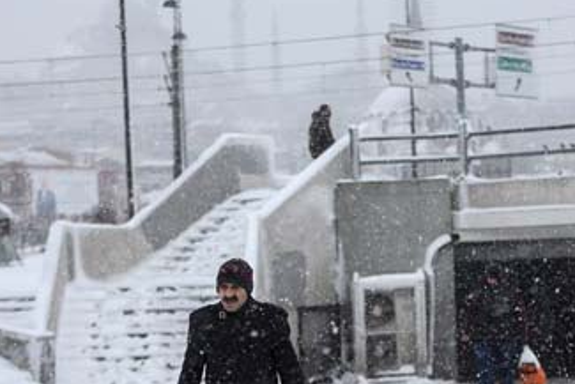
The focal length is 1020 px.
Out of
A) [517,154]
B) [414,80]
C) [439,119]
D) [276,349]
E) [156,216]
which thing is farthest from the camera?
[439,119]

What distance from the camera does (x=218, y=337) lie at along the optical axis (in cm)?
549

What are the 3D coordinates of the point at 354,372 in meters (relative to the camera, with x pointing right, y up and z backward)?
(0.95, -2.56, -14.36)

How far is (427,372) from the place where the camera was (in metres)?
14.3

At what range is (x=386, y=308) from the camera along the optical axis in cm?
1443

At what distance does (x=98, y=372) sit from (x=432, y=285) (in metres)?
4.82

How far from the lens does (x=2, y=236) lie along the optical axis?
2964cm

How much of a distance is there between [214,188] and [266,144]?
1818 millimetres

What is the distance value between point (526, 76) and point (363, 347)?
63.6 ft

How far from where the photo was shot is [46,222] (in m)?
55.4

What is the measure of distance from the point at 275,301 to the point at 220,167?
17.7 feet

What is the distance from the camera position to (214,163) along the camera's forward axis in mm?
19395

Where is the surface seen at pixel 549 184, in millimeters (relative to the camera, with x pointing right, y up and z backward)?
(3759, 105, -14468)

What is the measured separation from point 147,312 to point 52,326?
1452 mm

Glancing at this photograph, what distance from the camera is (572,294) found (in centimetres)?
2051

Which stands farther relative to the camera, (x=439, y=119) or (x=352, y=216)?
(x=439, y=119)

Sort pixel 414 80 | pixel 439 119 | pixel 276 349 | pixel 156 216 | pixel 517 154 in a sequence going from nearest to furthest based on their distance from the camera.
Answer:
pixel 276 349 < pixel 517 154 < pixel 156 216 < pixel 414 80 < pixel 439 119

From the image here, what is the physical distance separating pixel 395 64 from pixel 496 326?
15.6m

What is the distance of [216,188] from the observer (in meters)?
19.3

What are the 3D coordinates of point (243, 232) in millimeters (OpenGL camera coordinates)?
(-744, -688, -17262)

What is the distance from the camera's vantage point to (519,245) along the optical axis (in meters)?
15.4

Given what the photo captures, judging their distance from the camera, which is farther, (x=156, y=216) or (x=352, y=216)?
(x=156, y=216)
